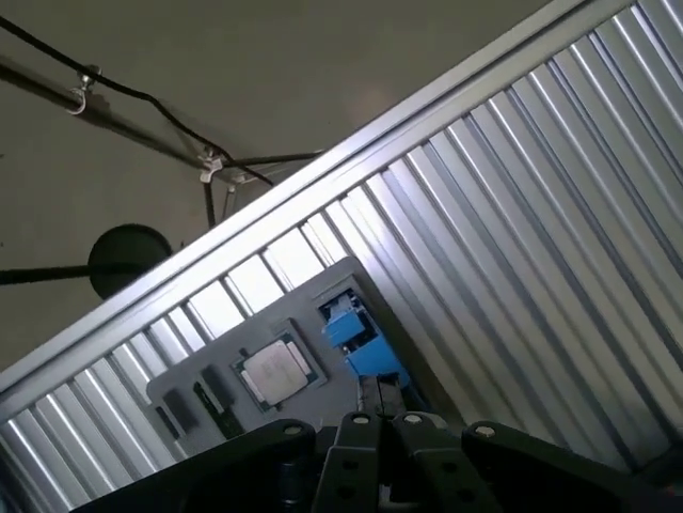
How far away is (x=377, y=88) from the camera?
115.6cm

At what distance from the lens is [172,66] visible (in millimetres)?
1180

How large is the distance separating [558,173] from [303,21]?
3.449 feet

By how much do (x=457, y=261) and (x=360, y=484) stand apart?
0.284 metres

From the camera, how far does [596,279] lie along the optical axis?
1.138 ft

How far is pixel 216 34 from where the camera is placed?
1176 mm

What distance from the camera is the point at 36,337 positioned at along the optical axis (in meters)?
1.202

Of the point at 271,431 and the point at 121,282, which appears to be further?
the point at 121,282

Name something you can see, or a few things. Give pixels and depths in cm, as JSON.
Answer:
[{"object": "square chip", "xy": [275, 373], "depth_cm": 33.1}]

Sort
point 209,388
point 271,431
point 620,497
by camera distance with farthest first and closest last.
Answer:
point 209,388 > point 271,431 > point 620,497

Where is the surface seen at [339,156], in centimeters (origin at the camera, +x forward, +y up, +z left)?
(34.9, 8.7, 0.1)

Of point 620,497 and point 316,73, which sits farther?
point 316,73

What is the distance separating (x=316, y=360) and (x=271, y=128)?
957 millimetres

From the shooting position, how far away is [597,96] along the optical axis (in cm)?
34.6

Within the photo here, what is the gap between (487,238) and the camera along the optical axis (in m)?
0.350

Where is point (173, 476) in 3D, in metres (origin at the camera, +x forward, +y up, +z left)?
(0.090, -0.046, 0.036)

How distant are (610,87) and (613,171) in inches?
2.74

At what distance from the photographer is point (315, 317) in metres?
0.338
